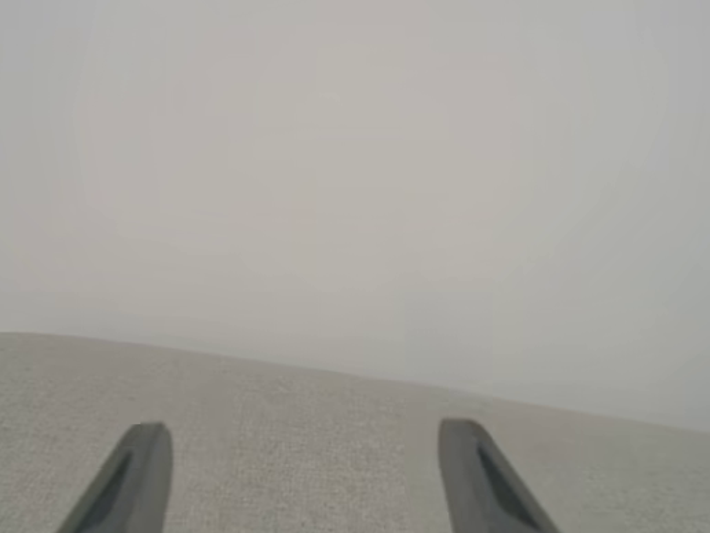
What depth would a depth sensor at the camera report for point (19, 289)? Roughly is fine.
65 cm.

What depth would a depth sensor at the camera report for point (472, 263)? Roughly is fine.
66 cm.

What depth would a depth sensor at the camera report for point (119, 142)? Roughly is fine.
60 cm.

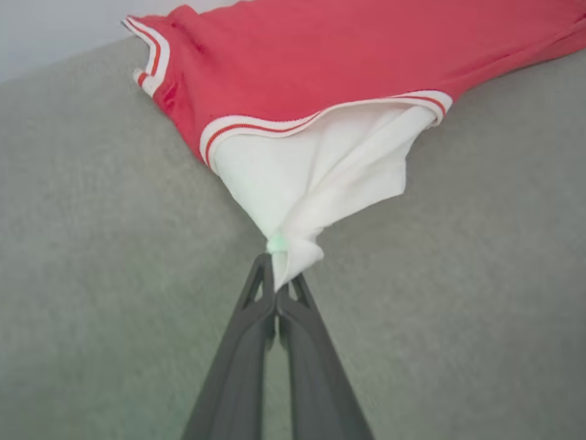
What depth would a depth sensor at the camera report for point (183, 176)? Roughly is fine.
21 cm.

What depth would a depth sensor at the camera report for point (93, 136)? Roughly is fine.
23 cm.

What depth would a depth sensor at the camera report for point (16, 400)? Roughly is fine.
15 cm.

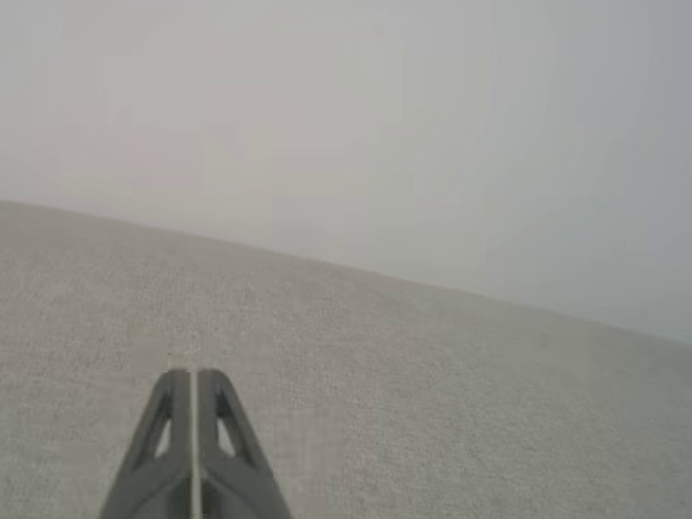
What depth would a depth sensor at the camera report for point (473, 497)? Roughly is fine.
28 cm.

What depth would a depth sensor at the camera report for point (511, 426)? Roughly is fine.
34 cm.

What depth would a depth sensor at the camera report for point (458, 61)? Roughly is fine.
64 cm.

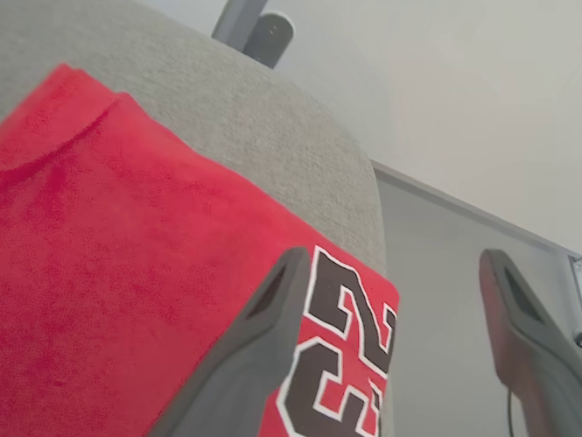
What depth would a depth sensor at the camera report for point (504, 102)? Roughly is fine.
64 cm.

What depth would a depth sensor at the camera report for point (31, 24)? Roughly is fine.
26 cm.

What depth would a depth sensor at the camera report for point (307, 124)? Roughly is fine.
35 cm.

